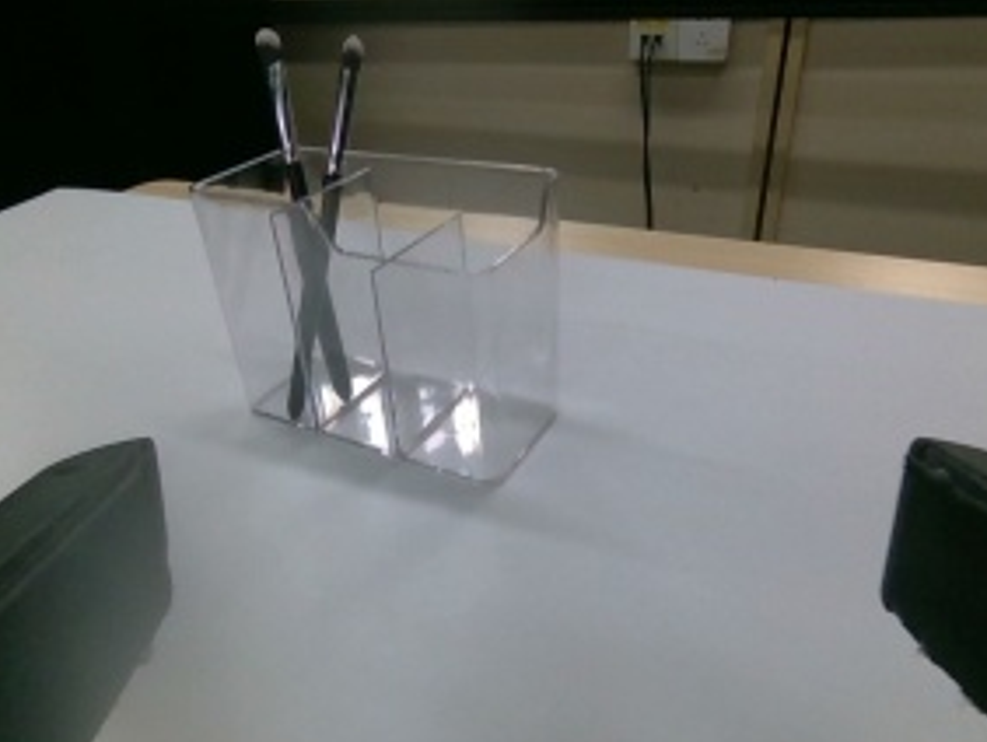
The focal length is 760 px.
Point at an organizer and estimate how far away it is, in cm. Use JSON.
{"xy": [383, 278], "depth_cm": 25.2}
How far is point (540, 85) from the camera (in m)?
1.467
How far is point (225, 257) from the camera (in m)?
0.290
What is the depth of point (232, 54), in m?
1.355
